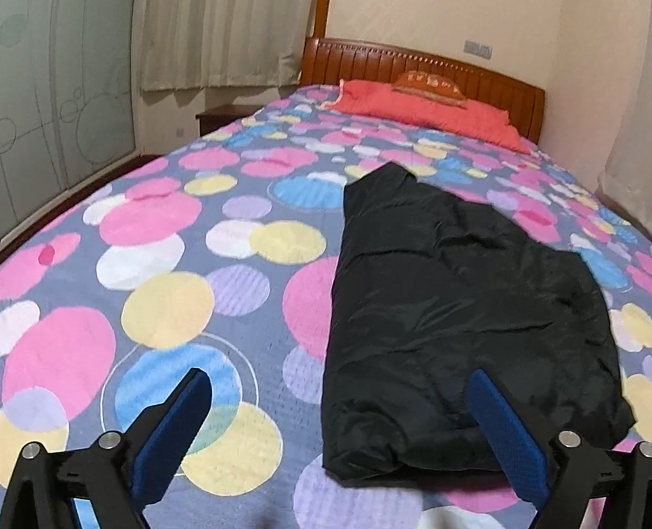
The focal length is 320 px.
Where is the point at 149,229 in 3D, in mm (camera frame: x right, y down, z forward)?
(-248, -52, 407)

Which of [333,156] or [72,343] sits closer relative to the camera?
[72,343]

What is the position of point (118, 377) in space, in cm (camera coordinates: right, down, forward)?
(-18.2, 9.4, 22.6)

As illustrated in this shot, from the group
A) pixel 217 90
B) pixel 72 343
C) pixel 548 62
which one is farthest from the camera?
pixel 217 90

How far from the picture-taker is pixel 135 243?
14.88 inches

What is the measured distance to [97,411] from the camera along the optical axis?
0.197 m

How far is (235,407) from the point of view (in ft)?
0.742

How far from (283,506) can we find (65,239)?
464 millimetres

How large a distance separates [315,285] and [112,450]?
301 millimetres

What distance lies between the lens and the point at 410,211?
12.16 inches

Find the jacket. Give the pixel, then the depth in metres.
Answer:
(462, 311), 0.201 metres

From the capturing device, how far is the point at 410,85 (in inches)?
50.93

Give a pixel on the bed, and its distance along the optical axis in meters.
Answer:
(78, 343), 0.245 meters

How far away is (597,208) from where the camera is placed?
78.3 cm

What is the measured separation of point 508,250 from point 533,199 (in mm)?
570

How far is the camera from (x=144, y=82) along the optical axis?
5.784 ft

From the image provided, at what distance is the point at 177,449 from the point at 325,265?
1.034 feet

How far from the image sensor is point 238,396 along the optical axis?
0.770 feet

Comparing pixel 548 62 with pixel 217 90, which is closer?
pixel 548 62
